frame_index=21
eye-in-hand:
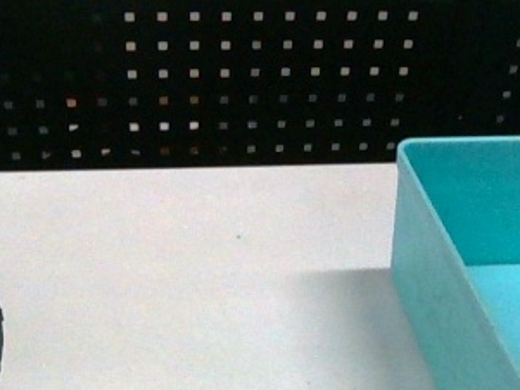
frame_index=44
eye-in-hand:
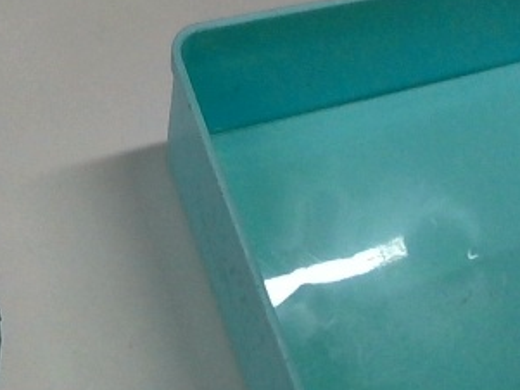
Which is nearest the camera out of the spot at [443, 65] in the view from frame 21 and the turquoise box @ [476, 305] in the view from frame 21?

turquoise box @ [476, 305] in the view from frame 21

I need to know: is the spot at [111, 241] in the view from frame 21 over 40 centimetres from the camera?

yes

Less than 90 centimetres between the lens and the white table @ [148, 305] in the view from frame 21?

yes

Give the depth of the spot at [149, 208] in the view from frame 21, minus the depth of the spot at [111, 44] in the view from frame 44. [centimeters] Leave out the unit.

13.8

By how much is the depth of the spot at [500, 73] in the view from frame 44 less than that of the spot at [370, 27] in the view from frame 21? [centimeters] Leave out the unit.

35.6

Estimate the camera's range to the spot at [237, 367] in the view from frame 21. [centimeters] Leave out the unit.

41.4

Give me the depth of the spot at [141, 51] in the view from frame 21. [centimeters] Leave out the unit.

78.4

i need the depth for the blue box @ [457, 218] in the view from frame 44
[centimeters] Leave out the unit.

40.1

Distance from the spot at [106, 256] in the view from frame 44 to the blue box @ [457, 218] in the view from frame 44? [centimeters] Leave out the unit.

19.6

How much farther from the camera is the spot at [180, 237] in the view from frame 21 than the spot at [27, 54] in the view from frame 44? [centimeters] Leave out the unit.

12.4

